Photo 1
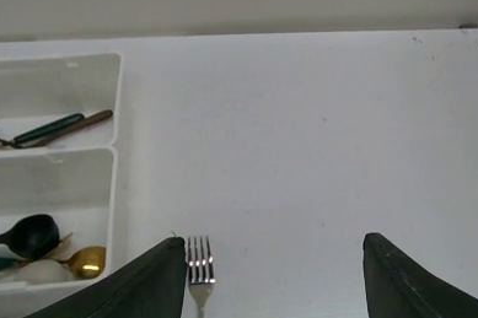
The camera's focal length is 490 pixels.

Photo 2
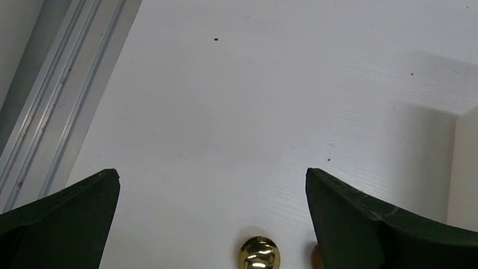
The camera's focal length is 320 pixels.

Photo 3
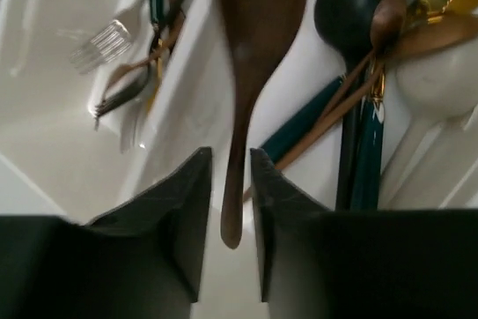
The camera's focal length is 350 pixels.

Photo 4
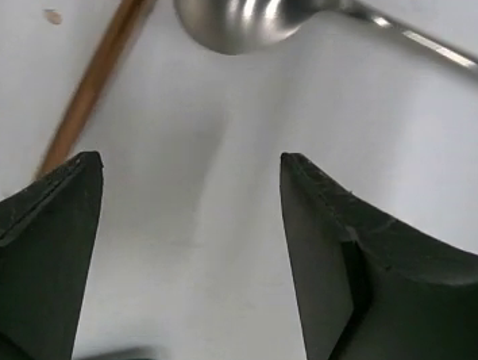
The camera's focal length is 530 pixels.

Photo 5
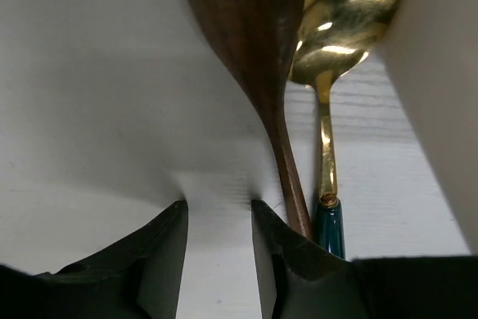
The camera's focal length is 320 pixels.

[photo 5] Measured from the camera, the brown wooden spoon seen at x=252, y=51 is 9.2 centimeters away.
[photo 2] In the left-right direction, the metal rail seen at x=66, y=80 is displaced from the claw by 17.4 centimeters to the left.
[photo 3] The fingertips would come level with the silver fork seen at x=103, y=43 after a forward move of 13.9 centimeters.
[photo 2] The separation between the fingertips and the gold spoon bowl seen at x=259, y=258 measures 15.4 centimeters.
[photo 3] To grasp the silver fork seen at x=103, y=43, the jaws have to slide left.
